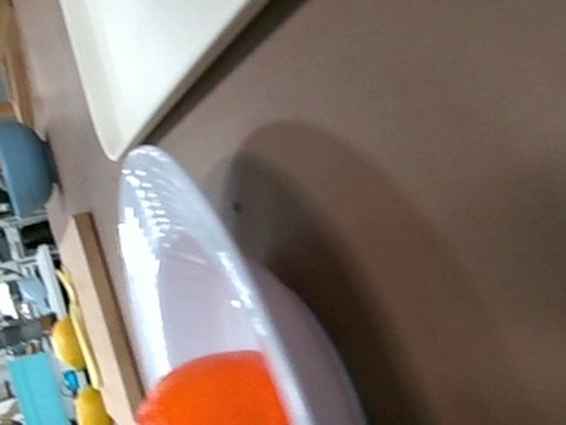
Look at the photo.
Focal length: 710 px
- Judging by depth only, is the point at 226,341 nearer to the viewer than the point at 396,76?
= nope
- Does the gap between the lens and the point at 6,88 exceed 240 cm?
= nope
- The point at 559,169 is less than 5 cm from camera, true?
= nope
- Give me the depth of the point at 502,292. Use centimetres.
= 13.7
- please estimate depth for the point at 563,392
Use centimetres.
= 12.7
- Could you work out the distance between the point at 226,341 and the point at 396,76? Use centimetres.
= 17.5
- how far away is the point at 376,46 from the camera in this shot
Use centimetres.
= 15.9
